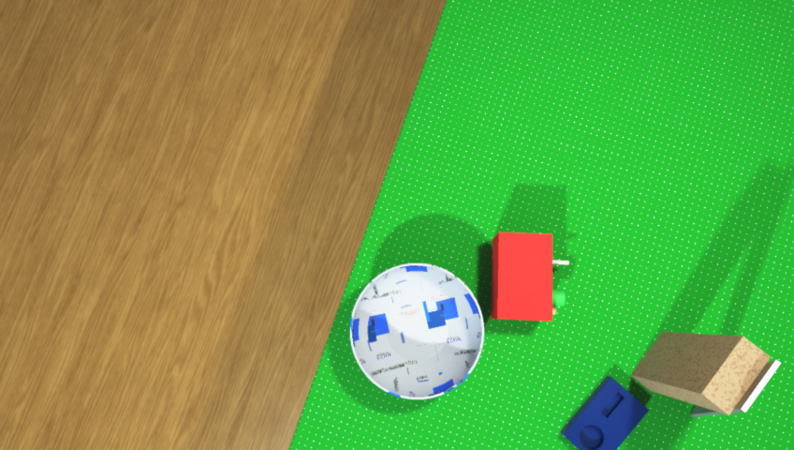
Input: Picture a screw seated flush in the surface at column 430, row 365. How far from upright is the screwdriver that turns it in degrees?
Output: Around 36°.
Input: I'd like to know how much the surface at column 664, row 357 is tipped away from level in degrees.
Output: Around 90°.
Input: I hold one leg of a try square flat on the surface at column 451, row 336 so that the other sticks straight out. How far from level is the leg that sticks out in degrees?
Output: Around 57°.
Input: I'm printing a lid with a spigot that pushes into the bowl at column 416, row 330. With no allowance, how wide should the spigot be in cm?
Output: Around 15.1 centimetres.
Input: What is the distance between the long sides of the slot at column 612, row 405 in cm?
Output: Around 1.0 centimetres.
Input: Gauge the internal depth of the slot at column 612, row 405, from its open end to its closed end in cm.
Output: Around 0.9 centimetres.
